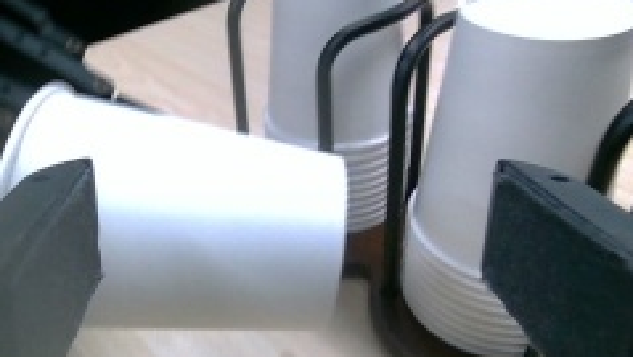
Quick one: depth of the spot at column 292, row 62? 26.0 cm
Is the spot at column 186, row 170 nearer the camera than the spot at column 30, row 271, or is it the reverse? The spot at column 30, row 271
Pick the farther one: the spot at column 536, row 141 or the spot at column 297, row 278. The spot at column 536, row 141
